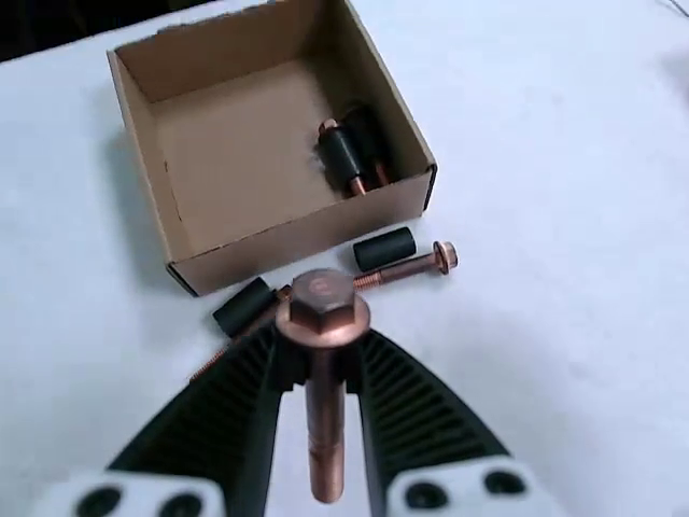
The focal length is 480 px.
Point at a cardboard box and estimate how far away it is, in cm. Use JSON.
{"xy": [173, 194], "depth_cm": 31.6}
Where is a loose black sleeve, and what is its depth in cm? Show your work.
Pixel: (384, 246)
Edges: (355, 259), (413, 240)
Apparent size = sqrt((413 - 355)^2 + (259 - 240)^2) = 61 px
Physical size: about 3.6 cm
Depth = focal length * physical size / apparent size = 480 * 3.6 / 61 = 28.3 cm
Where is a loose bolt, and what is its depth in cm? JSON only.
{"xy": [415, 266], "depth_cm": 28.2}
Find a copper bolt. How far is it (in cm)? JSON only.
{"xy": [325, 432], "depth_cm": 13.7}
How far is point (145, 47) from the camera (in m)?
0.307
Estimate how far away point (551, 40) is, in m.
0.361
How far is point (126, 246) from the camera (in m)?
0.305
